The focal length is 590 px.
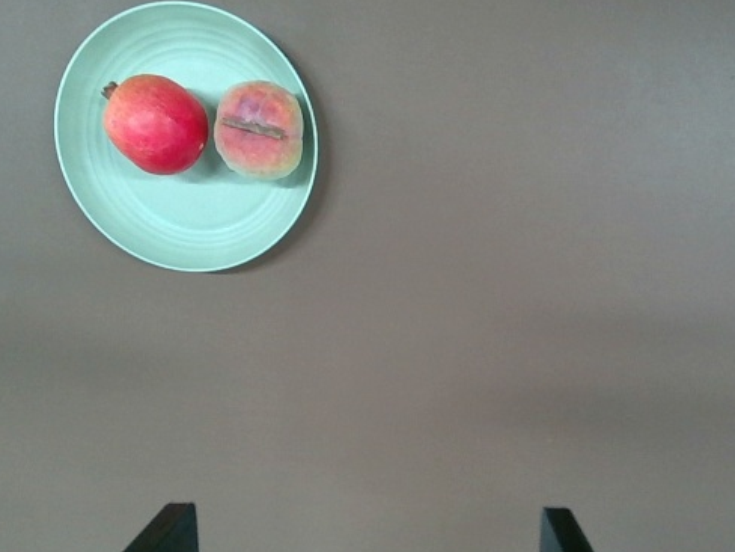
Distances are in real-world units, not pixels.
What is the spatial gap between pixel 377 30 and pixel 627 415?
0.441 metres

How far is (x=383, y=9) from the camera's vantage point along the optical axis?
0.516m

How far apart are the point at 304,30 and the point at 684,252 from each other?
405 mm

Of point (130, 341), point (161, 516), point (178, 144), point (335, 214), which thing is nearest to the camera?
point (161, 516)

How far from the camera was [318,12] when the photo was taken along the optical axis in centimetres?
52.1

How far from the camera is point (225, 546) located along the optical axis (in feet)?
2.054

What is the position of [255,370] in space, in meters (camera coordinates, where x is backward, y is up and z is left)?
(-0.585, -0.094, 0.111)

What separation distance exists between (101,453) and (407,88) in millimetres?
476

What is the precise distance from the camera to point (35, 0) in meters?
0.536

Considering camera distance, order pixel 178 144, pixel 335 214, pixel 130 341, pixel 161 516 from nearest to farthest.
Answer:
1. pixel 161 516
2. pixel 178 144
3. pixel 335 214
4. pixel 130 341

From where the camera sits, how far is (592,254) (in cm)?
54.2

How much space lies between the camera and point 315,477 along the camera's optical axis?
1.982ft

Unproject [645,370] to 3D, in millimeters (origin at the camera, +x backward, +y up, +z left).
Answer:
(-560, -94, -279)

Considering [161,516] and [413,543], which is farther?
[413,543]

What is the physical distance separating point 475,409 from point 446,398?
0.103 ft

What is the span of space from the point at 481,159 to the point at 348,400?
0.268 metres

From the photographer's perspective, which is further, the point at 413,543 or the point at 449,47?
the point at 413,543

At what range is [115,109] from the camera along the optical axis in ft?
1.563

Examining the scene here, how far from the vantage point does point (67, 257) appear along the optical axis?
576 mm

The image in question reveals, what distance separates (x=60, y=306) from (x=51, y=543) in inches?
10.51

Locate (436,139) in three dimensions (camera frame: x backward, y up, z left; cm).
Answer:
(-53.3, 12.3, -6.3)

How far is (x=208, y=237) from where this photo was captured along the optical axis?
1.826ft
